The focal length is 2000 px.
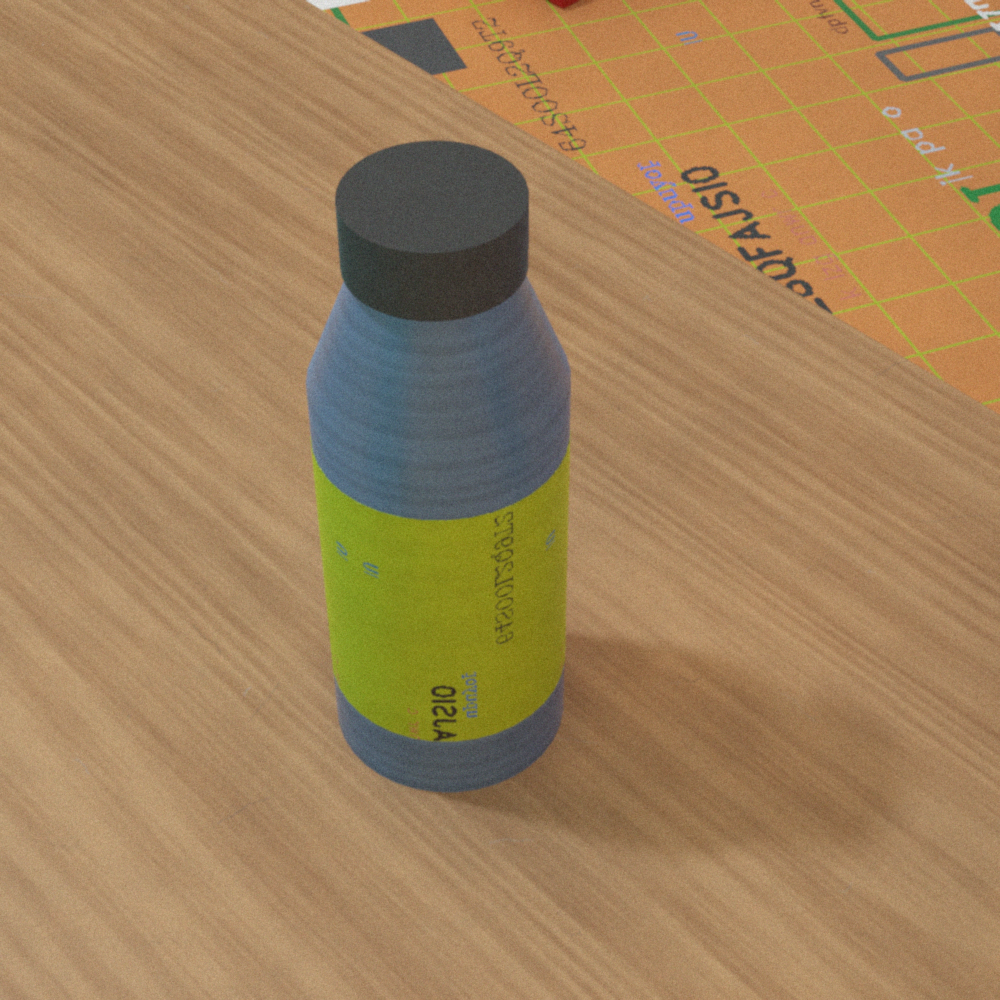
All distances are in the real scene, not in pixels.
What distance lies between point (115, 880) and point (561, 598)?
95 millimetres

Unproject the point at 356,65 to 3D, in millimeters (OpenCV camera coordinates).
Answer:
(-40, -122, 560)

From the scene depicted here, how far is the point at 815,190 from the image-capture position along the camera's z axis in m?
0.517

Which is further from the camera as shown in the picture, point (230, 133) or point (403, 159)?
point (230, 133)

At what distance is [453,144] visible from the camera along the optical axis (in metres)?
0.318

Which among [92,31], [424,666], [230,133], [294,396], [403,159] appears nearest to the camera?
[403,159]

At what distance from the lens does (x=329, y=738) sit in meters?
0.385

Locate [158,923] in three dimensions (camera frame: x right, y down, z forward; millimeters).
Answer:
(-61, 75, 354)

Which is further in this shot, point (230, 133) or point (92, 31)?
point (92, 31)

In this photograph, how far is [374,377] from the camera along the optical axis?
31.5 cm

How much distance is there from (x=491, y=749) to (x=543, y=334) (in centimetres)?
8.6

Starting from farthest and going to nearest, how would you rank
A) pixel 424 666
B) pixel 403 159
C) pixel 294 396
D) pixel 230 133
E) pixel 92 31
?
1. pixel 92 31
2. pixel 230 133
3. pixel 294 396
4. pixel 424 666
5. pixel 403 159

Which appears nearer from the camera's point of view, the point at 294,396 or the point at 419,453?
the point at 419,453

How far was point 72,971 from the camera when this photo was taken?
0.347 metres

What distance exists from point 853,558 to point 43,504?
0.174 metres

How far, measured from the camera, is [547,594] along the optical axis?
0.352m

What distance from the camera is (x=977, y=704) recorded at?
0.390 meters

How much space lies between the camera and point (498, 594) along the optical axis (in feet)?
1.119

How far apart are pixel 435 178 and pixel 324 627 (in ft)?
0.406

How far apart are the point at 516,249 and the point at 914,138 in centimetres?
25.9

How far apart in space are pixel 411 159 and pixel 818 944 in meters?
0.153

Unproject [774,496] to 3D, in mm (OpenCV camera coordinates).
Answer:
(59, -1, 433)

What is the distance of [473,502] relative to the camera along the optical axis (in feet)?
1.063
